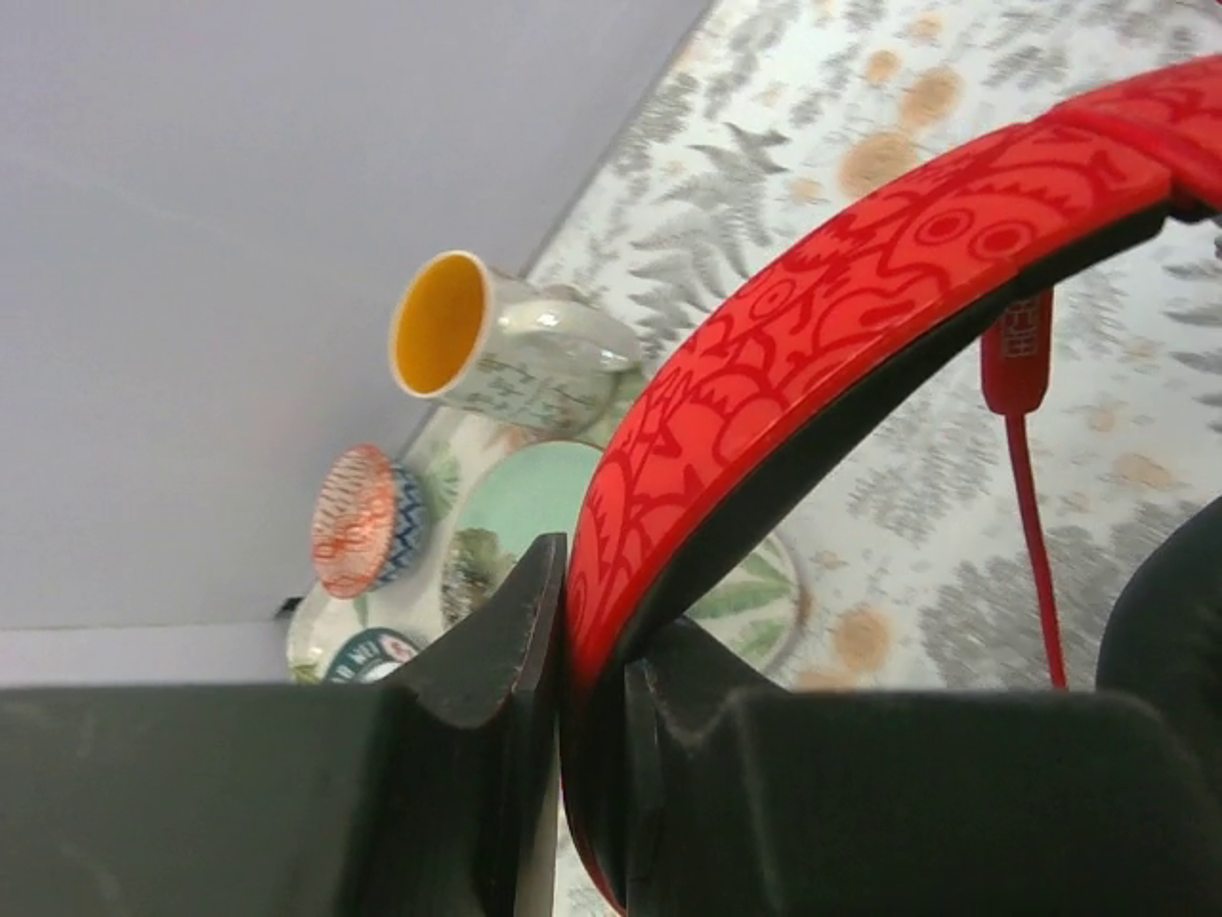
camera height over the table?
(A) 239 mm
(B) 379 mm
(B)
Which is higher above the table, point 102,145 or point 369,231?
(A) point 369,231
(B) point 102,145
(B)
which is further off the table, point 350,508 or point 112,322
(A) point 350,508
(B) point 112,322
(B)
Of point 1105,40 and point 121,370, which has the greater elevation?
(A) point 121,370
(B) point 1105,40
(A)
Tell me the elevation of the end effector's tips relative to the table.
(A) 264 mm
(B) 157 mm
(A)
